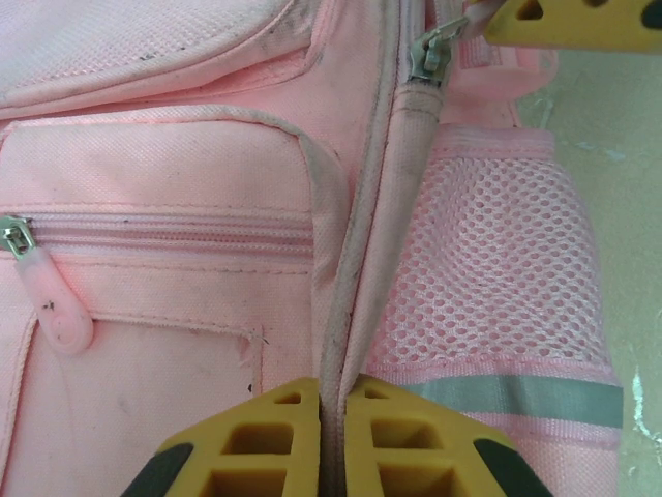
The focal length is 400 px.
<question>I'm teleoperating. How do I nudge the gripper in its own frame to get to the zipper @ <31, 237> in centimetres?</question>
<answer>left by 8.1, up by 2.7 and forward by 2.8</answer>
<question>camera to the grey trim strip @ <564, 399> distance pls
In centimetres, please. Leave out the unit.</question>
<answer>8.9</answer>
